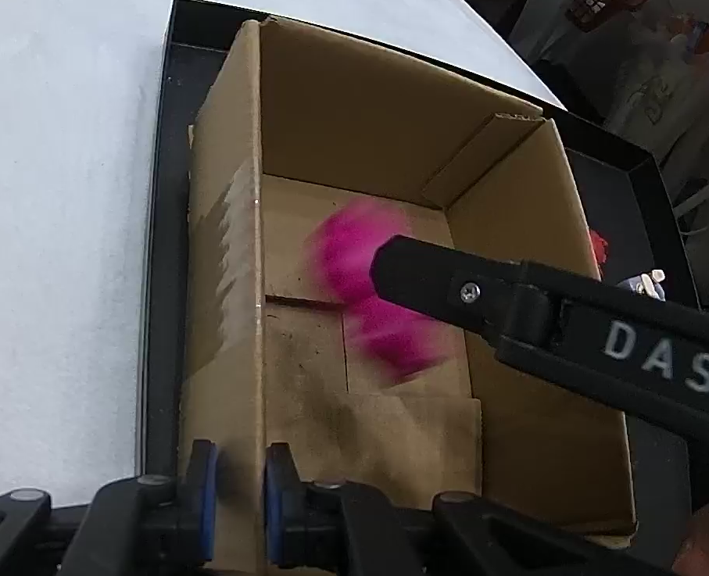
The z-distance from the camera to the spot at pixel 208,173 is 206 mm.
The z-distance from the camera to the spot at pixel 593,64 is 872 mm.
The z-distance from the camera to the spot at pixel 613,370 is 109 mm.
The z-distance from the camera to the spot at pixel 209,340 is 175 mm.
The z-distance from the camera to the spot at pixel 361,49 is 220 mm.
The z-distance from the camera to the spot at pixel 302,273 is 256 mm.
